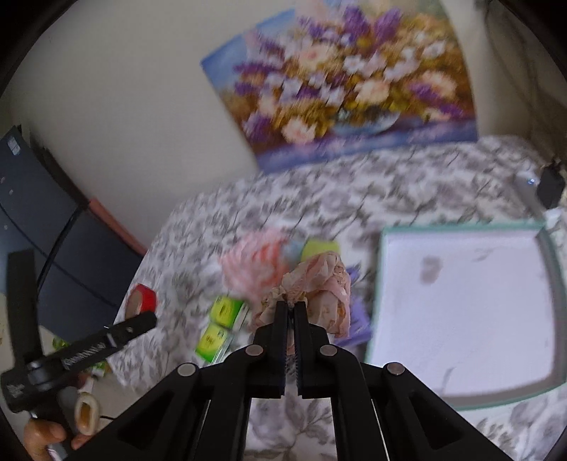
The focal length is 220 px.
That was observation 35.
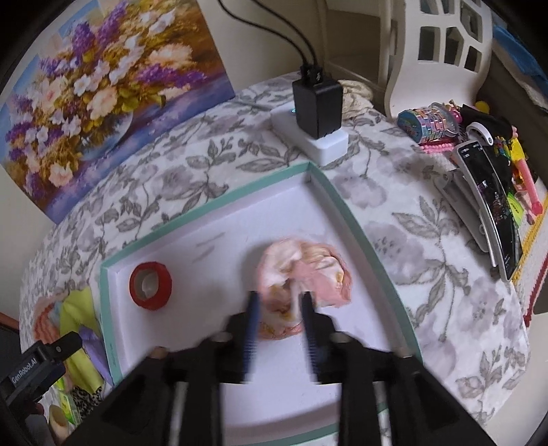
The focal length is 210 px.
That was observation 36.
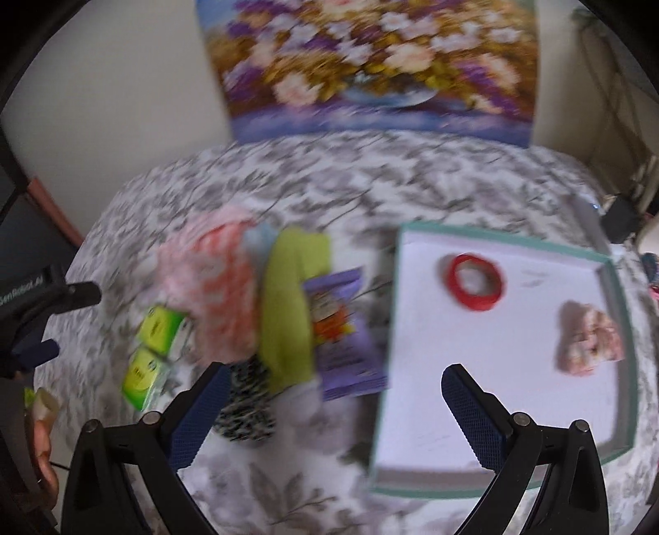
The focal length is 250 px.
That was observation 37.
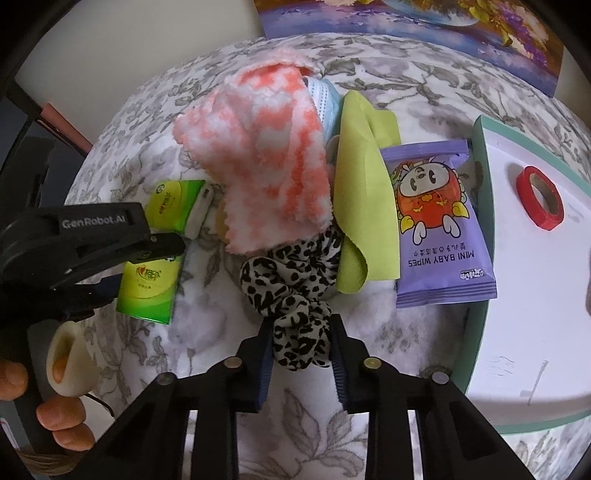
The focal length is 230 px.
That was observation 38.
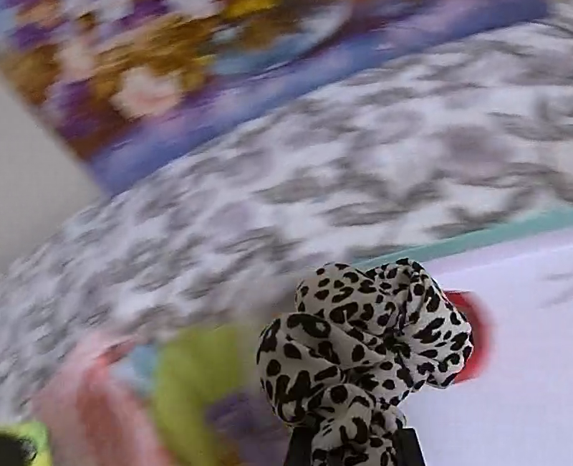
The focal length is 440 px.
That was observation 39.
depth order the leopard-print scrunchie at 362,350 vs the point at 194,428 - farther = point at 194,428
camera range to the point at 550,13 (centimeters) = 37
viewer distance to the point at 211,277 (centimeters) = 38
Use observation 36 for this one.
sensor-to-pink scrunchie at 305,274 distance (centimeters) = 16
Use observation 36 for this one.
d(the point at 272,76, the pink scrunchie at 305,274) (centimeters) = 47
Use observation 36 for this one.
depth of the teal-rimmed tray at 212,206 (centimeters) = 21
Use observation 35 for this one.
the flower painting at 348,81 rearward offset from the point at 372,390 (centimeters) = 29
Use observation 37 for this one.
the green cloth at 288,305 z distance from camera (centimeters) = 20
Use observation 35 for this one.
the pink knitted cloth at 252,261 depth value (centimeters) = 29
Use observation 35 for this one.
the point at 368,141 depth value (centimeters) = 44
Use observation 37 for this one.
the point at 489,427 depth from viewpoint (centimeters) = 6
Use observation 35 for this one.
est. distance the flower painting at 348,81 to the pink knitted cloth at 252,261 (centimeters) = 42
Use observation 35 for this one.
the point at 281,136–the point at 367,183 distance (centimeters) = 26
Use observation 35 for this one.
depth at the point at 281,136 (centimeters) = 51
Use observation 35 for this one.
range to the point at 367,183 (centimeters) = 40
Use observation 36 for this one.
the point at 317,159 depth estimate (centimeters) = 24
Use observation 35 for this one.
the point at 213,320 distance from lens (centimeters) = 35
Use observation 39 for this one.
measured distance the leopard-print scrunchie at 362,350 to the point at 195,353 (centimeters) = 21
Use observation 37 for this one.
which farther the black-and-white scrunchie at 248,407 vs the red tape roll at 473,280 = red tape roll
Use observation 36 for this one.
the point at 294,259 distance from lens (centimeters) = 17
